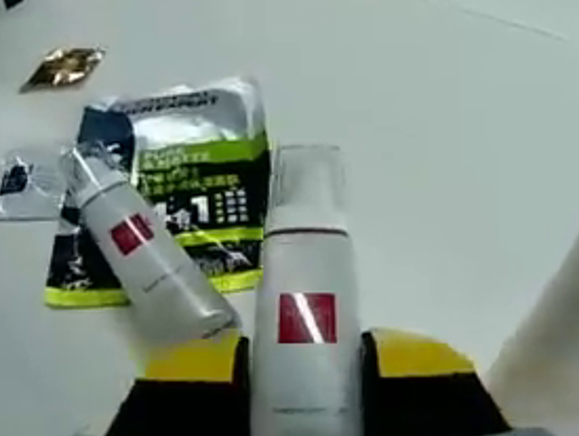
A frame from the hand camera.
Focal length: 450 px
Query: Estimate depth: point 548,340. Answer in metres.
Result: 0.084 metres
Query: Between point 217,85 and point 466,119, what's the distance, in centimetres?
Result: 16.3 centimetres
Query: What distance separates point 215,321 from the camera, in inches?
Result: 5.7 inches
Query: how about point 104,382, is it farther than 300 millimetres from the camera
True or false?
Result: false
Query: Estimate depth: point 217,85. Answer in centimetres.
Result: 28.3 centimetres
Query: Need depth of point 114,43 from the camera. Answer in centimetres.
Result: 33.8 centimetres
